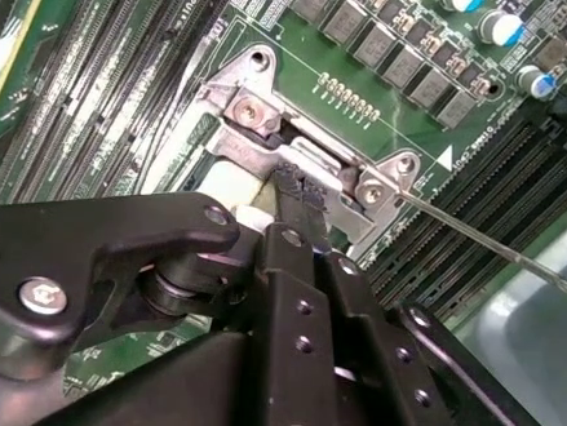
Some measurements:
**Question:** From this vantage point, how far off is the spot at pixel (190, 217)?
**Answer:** approx. 10.6 centimeters

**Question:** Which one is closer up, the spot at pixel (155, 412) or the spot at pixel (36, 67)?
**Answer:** the spot at pixel (155, 412)

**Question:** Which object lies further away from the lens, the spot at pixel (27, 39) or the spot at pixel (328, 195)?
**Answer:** the spot at pixel (328, 195)

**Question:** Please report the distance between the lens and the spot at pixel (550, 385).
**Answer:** approx. 16.0 centimeters

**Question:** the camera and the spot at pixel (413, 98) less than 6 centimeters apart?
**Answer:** no

